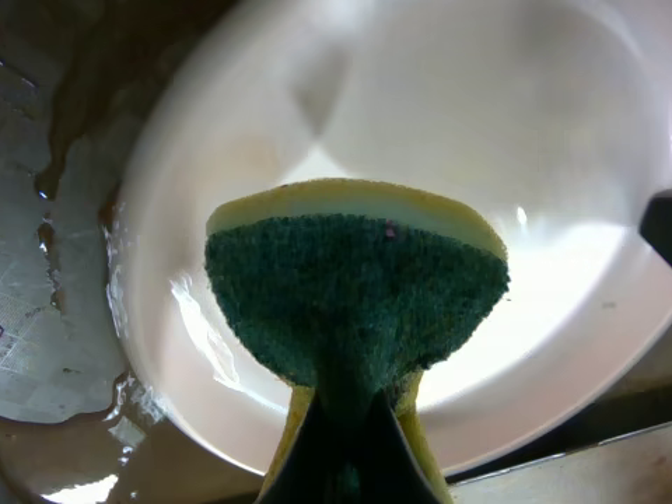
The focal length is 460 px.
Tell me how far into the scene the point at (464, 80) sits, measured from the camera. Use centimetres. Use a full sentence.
The camera is separated from the point at (464, 80) by 12.7 cm.
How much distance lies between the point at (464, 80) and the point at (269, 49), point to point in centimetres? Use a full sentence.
The vector from the point at (464, 80) to the point at (269, 49) has a length of 5.5 cm.
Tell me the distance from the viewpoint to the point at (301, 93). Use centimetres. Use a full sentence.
The distance between the lens and the point at (301, 93) is 11.7 cm.
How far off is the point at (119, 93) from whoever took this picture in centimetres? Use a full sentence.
The picture puts the point at (119, 93) at a depth of 10.7 cm.
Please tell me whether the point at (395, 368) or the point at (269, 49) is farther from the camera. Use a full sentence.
For the point at (395, 368) versus the point at (269, 49), the deeper object is the point at (269, 49).
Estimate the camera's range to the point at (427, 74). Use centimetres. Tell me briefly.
The scene depth at the point at (427, 74) is 12.3 cm.
